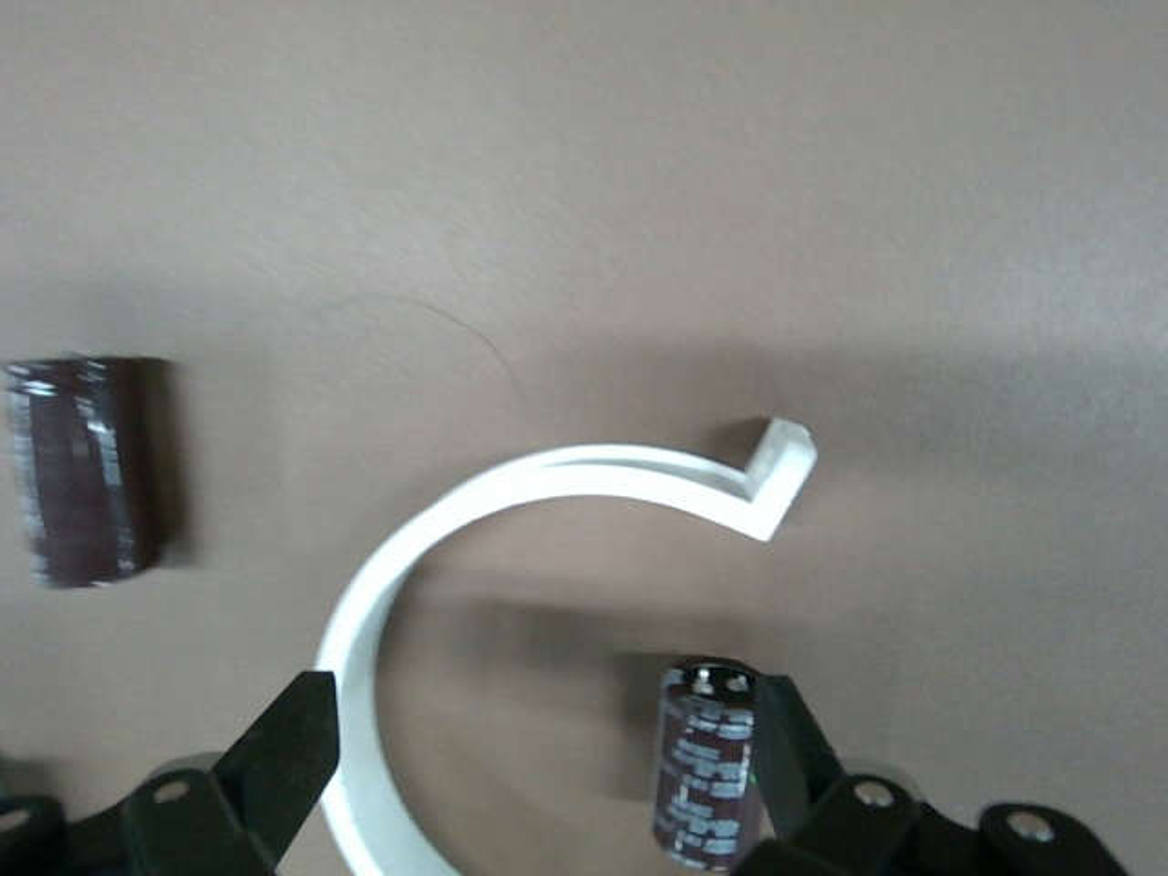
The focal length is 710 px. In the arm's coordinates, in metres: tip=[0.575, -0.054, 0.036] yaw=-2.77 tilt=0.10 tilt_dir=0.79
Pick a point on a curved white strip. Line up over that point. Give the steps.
Curved white strip: at (378, 838)
Spot straight below the gripper: (568, 639)
Error right in the image ~ -0.055 m
Error up in the image ~ -0.055 m
Image right, in the arm's axes = (cos(yaw), sin(yaw)) = (cos(-2.77), sin(-2.77)) = (-0.932, -0.363)
Image up, in the arm's axes = (-sin(yaw), cos(yaw)) = (0.363, -0.932)
Move = error right * image right + error up * image up = -0.055 * (-0.932, -0.363) + (-0.055) * (0.363, -0.932) = (0.031, 0.071) m
Target = tip + move = (0.575, -0.054) + (0.031, 0.071) = (0.606, 0.017) m
Length of the move = sqrt(0.031**2 + 0.071**2) = 0.077 m
Lined up already (within 0.02 m)? 0.077 >= 0.02, so no
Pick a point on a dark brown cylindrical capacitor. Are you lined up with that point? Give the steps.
Dark brown cylindrical capacitor: at (75, 409)
Spot straight below the gripper: (568, 639)
Error right in the image ~ -0.128 m
Error up in the image ~ 0.070 m
Image right, in the arm's axes = (cos(yaw), sin(yaw)) = (cos(-2.77), sin(-2.77)) = (-0.932, -0.363)
Image up, in the arm's axes = (-sin(yaw), cos(yaw)) = (0.363, -0.932)
Move = error right * image right + error up * image up = -0.128 * (-0.932, -0.363) + 0.070 * (0.363, -0.932) = (0.145, -0.019) m
Target = tip + move = (0.575, -0.054) + (0.145, -0.019) = (0.720, -0.073) m
Length of the move = sqrt(0.145**2 + (-0.019)**2) = 0.146 m
Lined up (within 0.02 m)? 0.146 >= 0.02, so no
